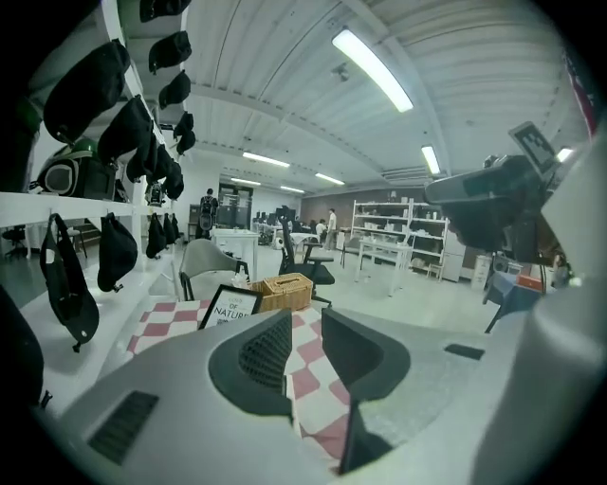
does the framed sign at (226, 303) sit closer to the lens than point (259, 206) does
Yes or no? Yes
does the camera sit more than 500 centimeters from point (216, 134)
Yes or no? No
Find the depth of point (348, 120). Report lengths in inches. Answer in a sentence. From the lens, point (348, 120) is about 78.5 inches away.
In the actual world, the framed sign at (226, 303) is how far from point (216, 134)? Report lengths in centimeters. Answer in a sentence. As the crow flies, the framed sign at (226, 303) to point (216, 134) is 372.4 centimeters.
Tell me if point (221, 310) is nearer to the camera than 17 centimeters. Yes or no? No
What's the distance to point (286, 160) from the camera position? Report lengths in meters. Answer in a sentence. From the viewpoint of this photo, point (286, 160) is 3.962 meters away.
